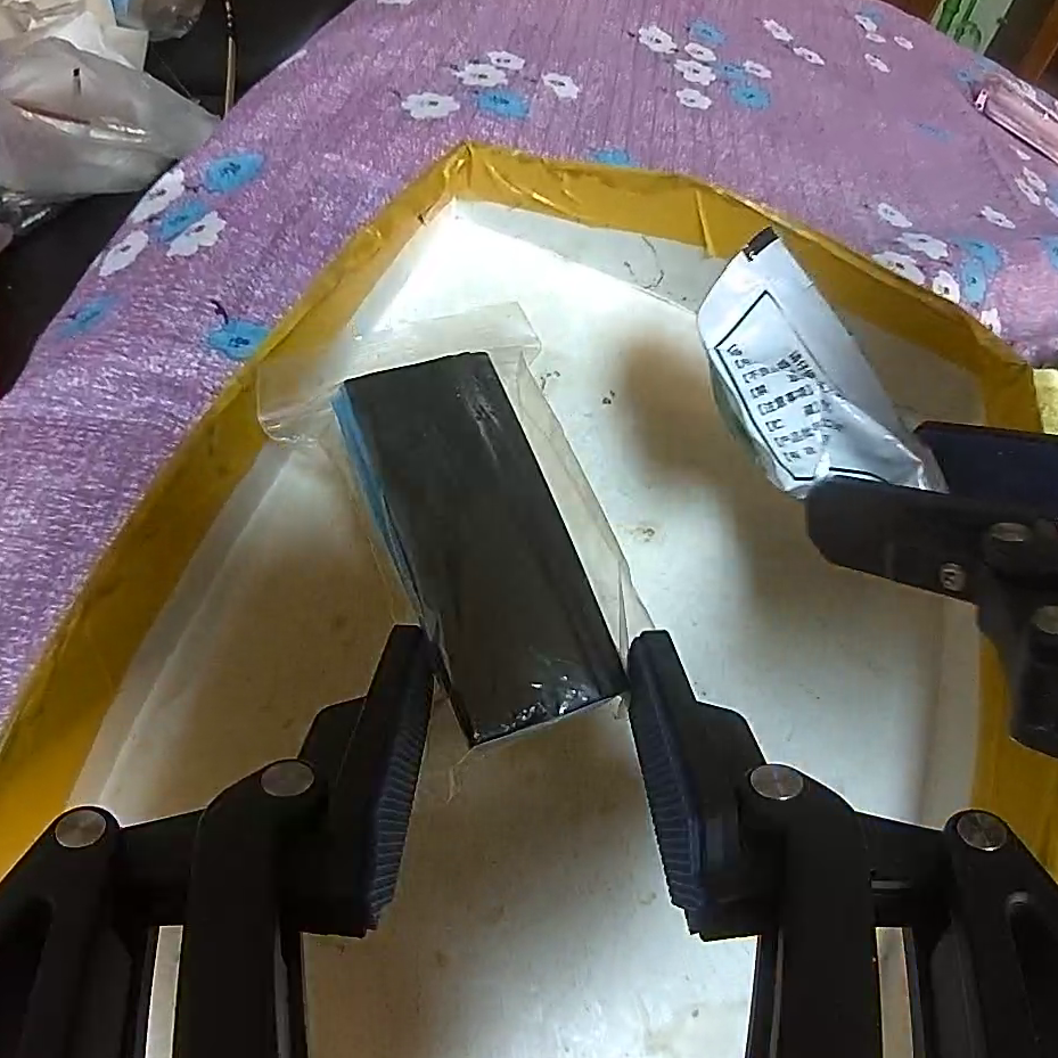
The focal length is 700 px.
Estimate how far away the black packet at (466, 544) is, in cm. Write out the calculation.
True size ≈ 3.1 cm
Edge pixels: (397, 575), (556, 506)
Size in the image = √((556 - 397)² + (575 - 506)²) = 173 px
Distance = focal length · true size / size in the image = 700 · 3.1 / 173 = 12.5 cm
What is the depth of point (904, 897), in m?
0.062
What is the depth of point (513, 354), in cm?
18.4
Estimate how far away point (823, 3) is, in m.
0.415
